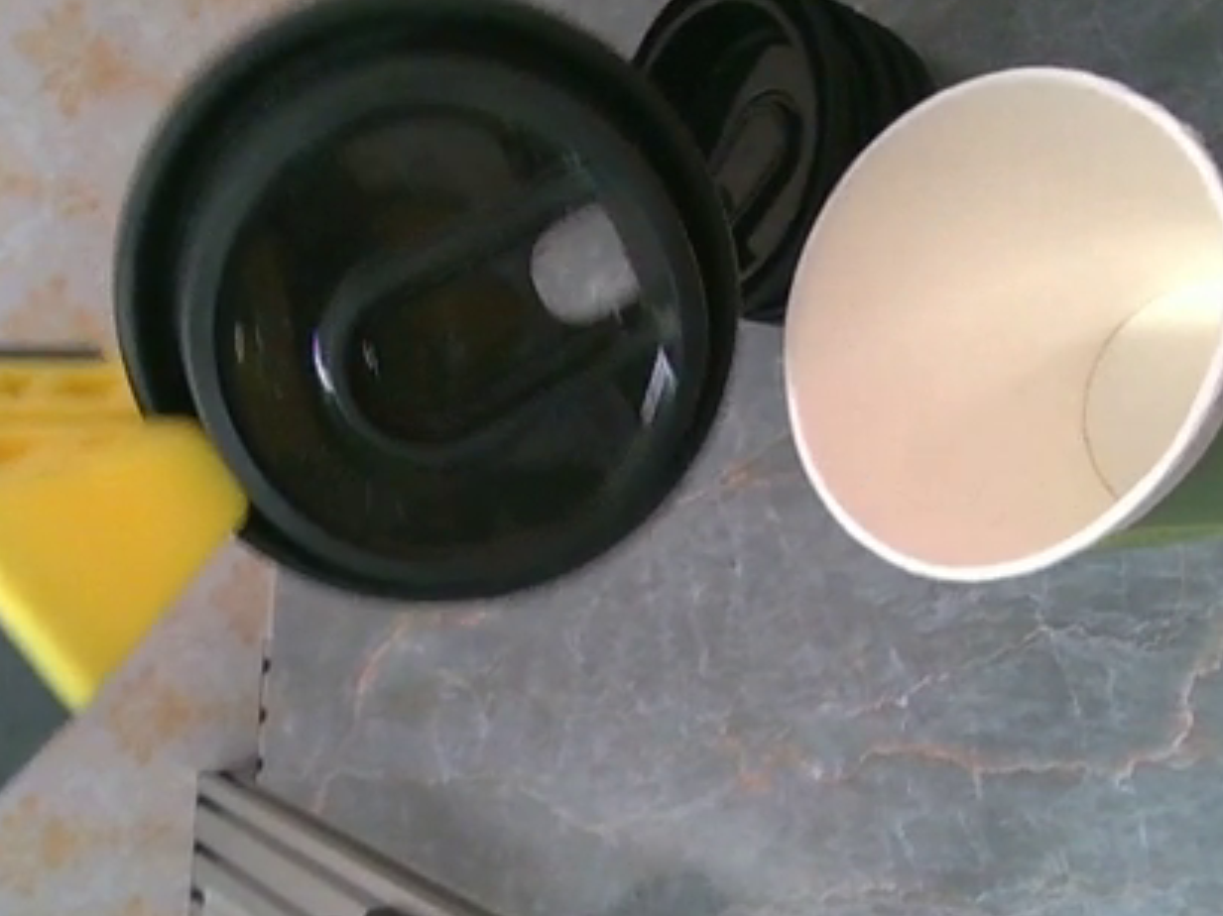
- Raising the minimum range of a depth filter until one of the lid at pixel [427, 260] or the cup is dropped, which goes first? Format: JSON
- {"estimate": "the lid"}
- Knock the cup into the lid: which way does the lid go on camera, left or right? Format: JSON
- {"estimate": "left"}
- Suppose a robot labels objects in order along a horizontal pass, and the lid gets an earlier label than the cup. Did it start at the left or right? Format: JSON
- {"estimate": "left"}
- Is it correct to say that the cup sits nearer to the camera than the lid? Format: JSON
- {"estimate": "no"}
